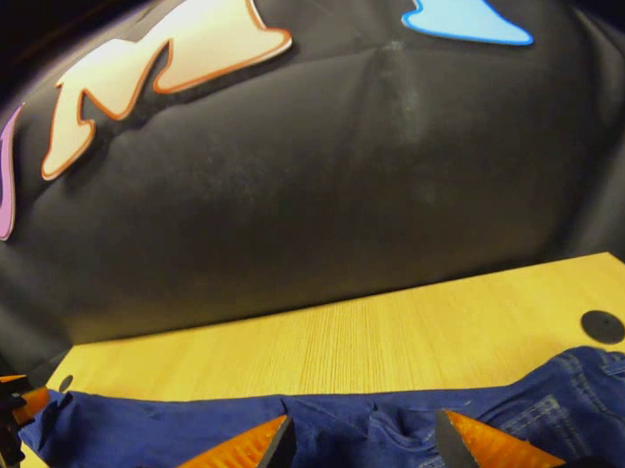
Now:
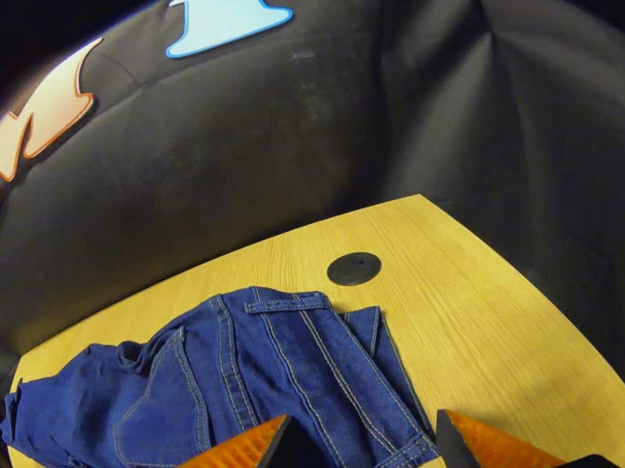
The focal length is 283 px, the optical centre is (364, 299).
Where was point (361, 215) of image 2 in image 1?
[570, 268]
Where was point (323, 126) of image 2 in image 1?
[553, 171]
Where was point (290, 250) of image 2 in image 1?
[518, 295]
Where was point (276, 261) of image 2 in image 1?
[510, 306]
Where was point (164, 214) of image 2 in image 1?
[376, 222]
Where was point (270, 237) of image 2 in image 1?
[478, 274]
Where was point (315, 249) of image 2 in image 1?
[547, 299]
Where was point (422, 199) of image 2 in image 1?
[614, 260]
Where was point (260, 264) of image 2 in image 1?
[490, 305]
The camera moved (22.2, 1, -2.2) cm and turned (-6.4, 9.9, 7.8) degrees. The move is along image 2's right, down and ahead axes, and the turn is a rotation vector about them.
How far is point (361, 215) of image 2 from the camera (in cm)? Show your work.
Match in image 1: (570, 268)
Lens distortion: too large to triangulate
Depth ~ 38.0 cm
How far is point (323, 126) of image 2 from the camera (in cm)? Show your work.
Match in image 1: (553, 171)
Lens distortion: too large to triangulate
Depth ~ 30.4 cm
